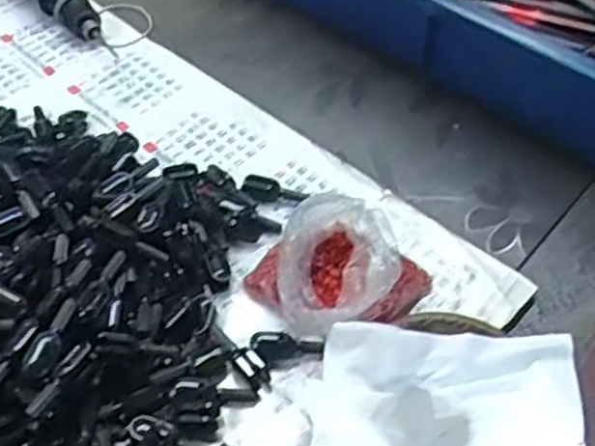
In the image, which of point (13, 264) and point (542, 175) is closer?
point (13, 264)

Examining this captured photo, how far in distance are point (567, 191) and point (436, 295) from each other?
126 mm

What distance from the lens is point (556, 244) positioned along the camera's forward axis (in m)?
0.444

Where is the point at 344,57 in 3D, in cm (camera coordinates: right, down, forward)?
(3.5, -12.5, 54.9)

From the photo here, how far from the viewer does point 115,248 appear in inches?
15.42

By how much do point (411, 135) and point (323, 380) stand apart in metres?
0.203

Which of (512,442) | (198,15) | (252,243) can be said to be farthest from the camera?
(198,15)

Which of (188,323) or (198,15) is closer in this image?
(188,323)

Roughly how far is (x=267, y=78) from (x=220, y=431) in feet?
0.904

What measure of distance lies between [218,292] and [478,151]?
20.0 cm

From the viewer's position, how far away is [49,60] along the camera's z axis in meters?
0.540

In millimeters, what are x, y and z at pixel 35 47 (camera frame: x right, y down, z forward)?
(-198, -133, 548)

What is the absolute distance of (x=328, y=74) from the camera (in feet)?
1.772

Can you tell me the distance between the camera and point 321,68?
54.5 cm

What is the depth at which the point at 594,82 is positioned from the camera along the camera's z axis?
1.392 feet

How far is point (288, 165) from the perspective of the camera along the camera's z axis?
477 millimetres

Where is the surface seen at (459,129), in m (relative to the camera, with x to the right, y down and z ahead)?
(0.110, -0.063, 0.499)

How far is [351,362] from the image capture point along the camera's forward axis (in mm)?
370

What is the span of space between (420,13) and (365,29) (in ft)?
0.193

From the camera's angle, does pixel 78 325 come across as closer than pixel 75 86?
Yes

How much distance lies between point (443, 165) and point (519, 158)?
1.89 inches

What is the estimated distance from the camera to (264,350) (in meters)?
0.381

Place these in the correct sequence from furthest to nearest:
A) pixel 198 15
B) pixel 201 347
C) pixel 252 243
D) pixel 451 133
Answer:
pixel 198 15, pixel 451 133, pixel 252 243, pixel 201 347
